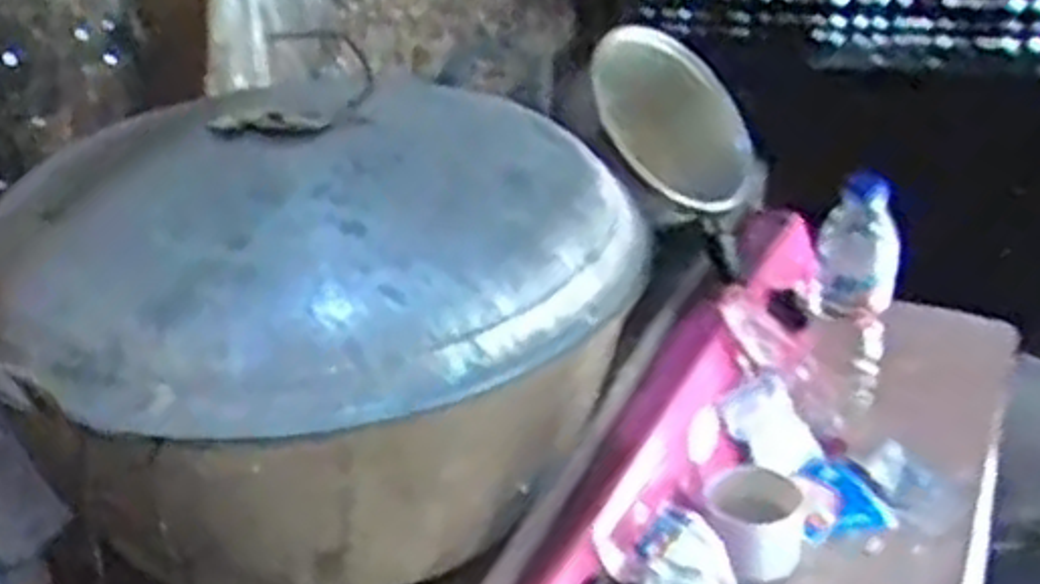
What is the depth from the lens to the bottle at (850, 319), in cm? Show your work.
Edges: (861, 170), (848, 431)
Actual size across the view ≈ 22.0 cm
Size in pixels = √((861 - 848)² + (431 - 170)²) = 261 px
Focal length ≈ 1260 px
Distance = focal length × actual size / size in pixels = 1260 × 22.0 / 261 = 106.2 cm
